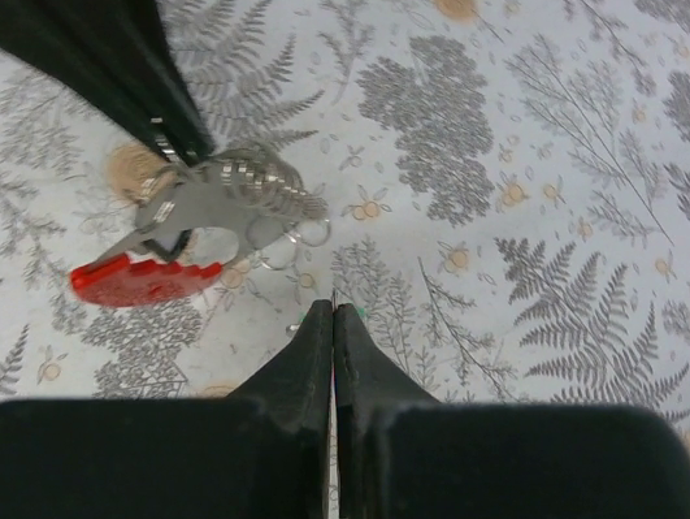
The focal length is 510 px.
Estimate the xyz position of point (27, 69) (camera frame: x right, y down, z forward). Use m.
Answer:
(-0.183, -0.109, 0.285)

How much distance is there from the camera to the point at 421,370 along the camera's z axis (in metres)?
0.289

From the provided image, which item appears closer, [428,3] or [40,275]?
[40,275]

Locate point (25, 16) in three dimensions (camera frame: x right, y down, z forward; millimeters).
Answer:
(-68, -52, 105)

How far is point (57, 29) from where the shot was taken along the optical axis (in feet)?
0.363

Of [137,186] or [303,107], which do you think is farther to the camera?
[303,107]

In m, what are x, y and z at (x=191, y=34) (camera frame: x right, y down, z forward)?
(-0.094, -0.138, 0.308)

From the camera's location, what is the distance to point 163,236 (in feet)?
0.569

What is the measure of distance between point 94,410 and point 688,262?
1.267 ft

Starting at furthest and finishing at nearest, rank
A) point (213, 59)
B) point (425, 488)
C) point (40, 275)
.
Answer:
point (213, 59), point (40, 275), point (425, 488)

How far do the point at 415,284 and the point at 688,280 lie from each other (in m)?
0.185

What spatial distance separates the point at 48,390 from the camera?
0.253 meters

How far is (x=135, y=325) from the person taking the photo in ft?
0.876

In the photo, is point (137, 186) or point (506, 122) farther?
point (506, 122)

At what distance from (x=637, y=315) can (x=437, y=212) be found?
142 millimetres

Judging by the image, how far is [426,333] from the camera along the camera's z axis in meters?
0.294

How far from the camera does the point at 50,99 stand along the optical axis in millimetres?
284

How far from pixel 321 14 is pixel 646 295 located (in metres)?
0.275

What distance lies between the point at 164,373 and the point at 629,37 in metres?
0.387

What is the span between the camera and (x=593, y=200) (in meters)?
0.332

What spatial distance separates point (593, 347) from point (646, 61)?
214 millimetres

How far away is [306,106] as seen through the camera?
1.019ft

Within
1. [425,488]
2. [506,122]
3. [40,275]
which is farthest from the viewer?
[506,122]
